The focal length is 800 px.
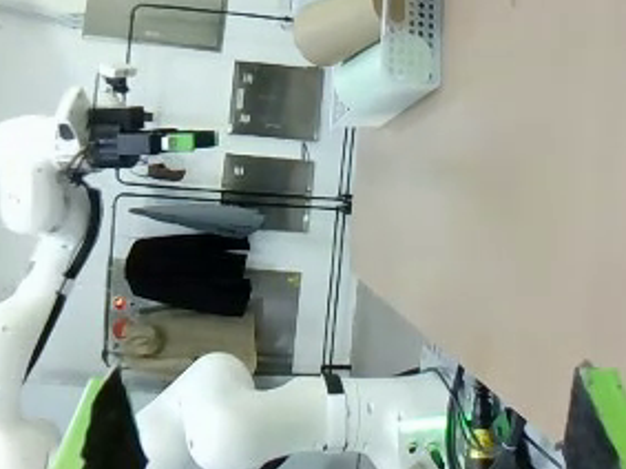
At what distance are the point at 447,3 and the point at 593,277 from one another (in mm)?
445

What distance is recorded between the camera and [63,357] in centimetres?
417.1

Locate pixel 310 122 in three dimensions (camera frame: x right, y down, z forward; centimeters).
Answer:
(-1.3, -59.1, 423.8)

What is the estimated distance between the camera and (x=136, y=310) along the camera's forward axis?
416.8 cm

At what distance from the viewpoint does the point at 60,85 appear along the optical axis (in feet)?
13.412

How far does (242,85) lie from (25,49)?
1.194 meters

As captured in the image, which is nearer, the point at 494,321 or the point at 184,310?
the point at 494,321

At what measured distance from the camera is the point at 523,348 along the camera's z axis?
64.4 centimetres

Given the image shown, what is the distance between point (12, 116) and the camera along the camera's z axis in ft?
13.335

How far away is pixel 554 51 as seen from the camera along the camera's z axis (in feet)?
1.995

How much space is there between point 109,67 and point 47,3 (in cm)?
49.5

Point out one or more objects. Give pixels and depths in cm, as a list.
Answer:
- basket (405, 21): 87.2 cm

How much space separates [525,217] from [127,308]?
3.715 metres

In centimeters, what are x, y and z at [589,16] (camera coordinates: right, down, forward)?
(20.5, -15.9, 55.4)

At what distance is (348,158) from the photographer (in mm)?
4305

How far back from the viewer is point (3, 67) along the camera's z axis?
402.9 centimetres

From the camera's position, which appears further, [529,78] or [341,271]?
[341,271]
